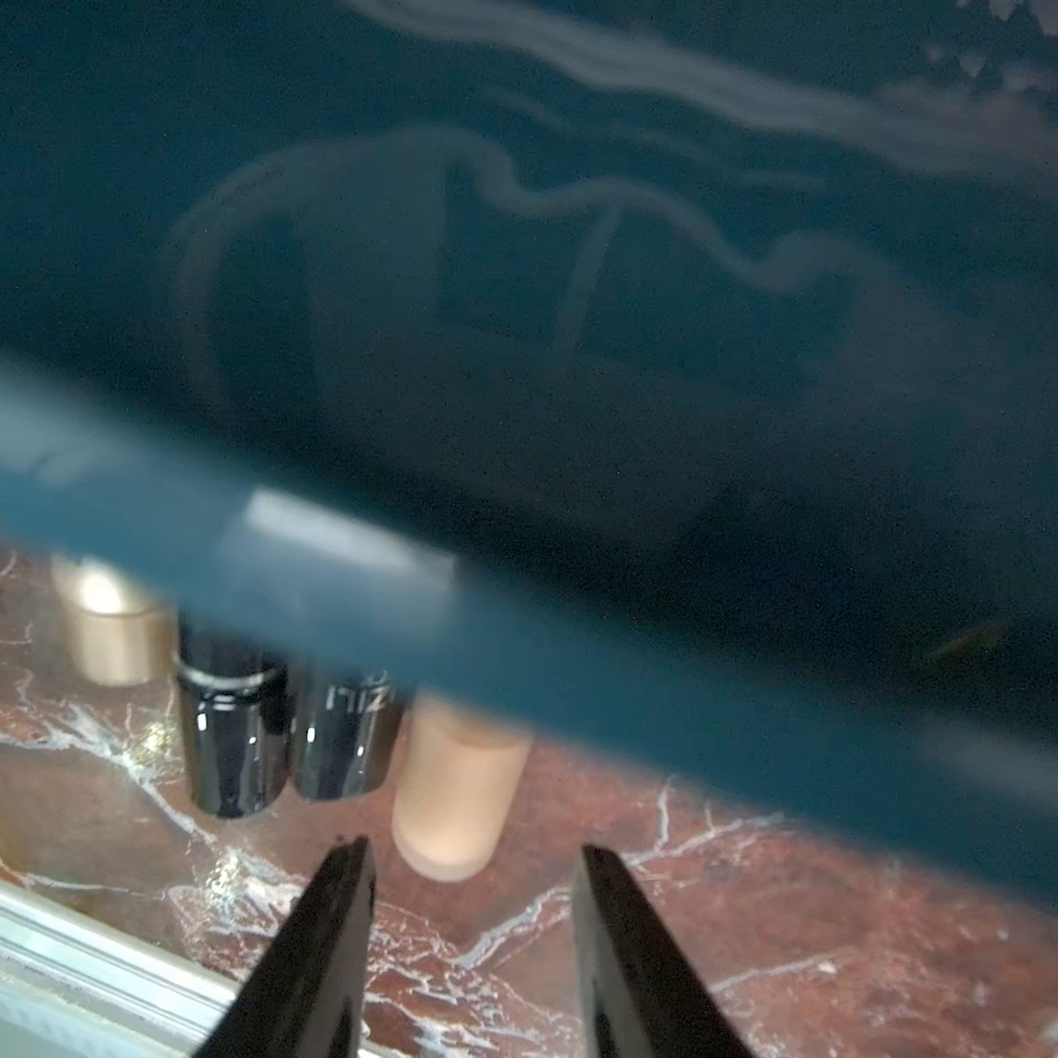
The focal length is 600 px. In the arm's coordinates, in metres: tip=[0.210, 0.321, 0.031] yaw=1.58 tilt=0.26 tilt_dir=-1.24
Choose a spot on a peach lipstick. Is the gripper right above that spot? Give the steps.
Peach lipstick: pixel (458, 796)
Where the gripper would land: (484, 829)
Offset right in the image ≈ -0.005 m
Offset up in the image ≈ 0.006 m
Image right, in the arm's axes = (cos(yaw), sin(yaw)) = (cos(1.58), sin(1.58)) = (-0.009, 1.000)
Image up, in the arm's axes = (-sin(yaw), cos(yaw)) = (-1.000, -0.009)
Move = offset right * image right + offset up * image up = -0.005 * (-0.009, 1.000) + 0.006 * (-1.000, -0.009) = (-0.006, -0.005) m
New position = tip + move = (0.210, 0.321) + (-0.006, -0.005) = (0.204, 0.316) m
Distance to move = sqrt((-0.006)^2 + (-0.005)^2) = 0.008 m
Lined up (within 0.02 m)? 0.008 < 0.02, so yes
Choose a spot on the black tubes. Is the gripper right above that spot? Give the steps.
Black tubes: pixel (283, 733)
Where the gripper would land: (484, 829)
Offset right in the image ≈ -0.037 m
Offset up in the image ≈ 0.009 m
Image right, in the arm's axes = (cos(yaw), sin(yaw)) = (cos(1.58), sin(1.58)) = (-0.009, 1.000)
Image up, in the arm's axes = (-sin(yaw), cos(yaw)) = (-1.000, -0.009)
Move = offset right * image right + offset up * image up = -0.037 * (-0.009, 1.000) + 0.009 * (-1.000, -0.009) = (-0.009, -0.037) m
New position = tip + move = (0.210, 0.321) + (-0.009, -0.037) = (0.201, 0.284) m
Distance to move = sqrt((-0.009)^2 + (-0.037)^2) = 0.038 m
Lined up (within 0.02 m)? 0.038 >= 0.02, so no
